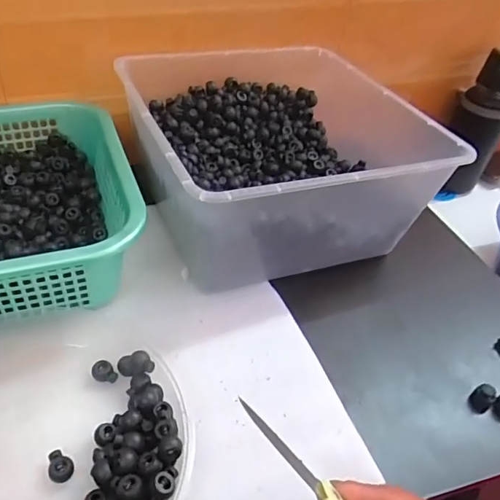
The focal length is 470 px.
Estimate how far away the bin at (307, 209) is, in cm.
54.7
